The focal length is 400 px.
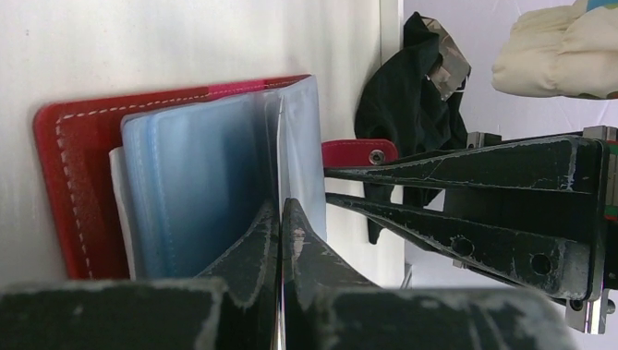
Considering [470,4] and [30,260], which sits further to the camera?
[470,4]

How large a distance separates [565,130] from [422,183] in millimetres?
491

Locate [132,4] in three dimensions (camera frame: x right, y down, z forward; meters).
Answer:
(-0.047, -0.046, 0.102)

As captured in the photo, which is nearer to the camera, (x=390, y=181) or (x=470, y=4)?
(x=390, y=181)

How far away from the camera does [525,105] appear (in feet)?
1.931

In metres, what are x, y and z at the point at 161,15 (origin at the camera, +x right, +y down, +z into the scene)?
(-0.043, -0.047, 0.112)

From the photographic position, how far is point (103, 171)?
91 millimetres

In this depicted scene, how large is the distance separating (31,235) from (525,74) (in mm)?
195

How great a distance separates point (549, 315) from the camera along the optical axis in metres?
0.033

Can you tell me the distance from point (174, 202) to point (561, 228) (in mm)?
149

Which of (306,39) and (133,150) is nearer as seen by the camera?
(133,150)

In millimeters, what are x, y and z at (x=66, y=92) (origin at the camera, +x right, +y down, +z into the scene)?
(-54, -18, 84)

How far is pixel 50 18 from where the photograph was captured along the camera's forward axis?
8.0 centimetres

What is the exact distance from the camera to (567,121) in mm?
573

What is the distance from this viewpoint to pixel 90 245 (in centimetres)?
8.9

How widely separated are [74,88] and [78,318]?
0.072 m

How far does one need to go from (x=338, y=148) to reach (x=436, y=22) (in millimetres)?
300

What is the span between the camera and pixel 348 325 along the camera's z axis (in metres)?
0.032

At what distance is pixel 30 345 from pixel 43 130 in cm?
6.3

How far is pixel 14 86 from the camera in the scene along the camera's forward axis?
0.074 metres

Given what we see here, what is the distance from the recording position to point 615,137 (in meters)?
0.162

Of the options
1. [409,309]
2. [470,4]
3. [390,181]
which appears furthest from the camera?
[470,4]

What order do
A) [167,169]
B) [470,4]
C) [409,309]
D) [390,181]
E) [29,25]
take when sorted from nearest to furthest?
[409,309] < [29,25] < [167,169] < [390,181] < [470,4]
